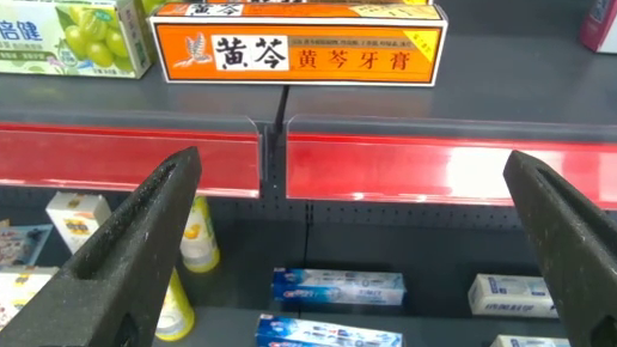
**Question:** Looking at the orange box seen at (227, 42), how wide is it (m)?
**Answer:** approximately 0.05 m

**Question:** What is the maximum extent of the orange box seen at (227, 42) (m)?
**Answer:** approximately 0.19 m

